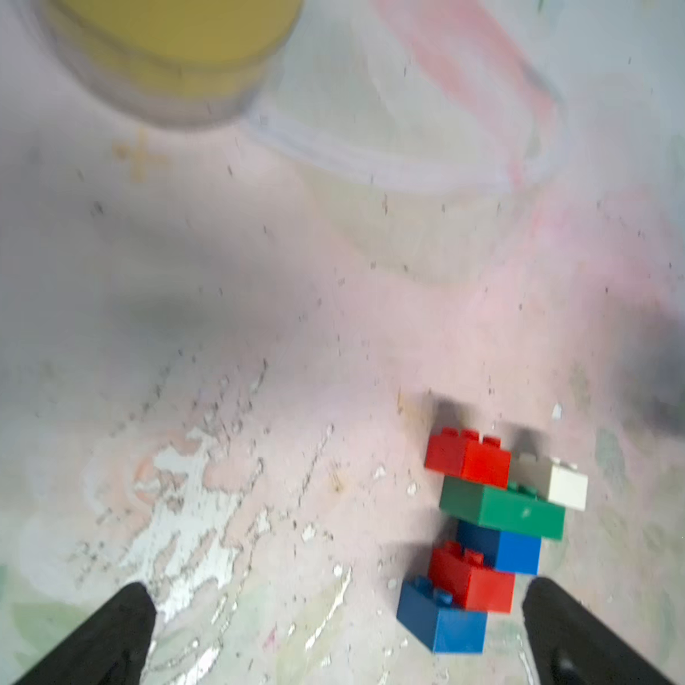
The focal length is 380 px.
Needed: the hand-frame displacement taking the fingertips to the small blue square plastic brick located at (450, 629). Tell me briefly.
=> Go 56 mm right, 108 mm down and 53 mm forward.
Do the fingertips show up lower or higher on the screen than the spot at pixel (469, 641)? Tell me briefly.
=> In the picture, the fingertips appear higher than the spot at pixel (469, 641).
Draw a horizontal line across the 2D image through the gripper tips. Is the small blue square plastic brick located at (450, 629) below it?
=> Yes.
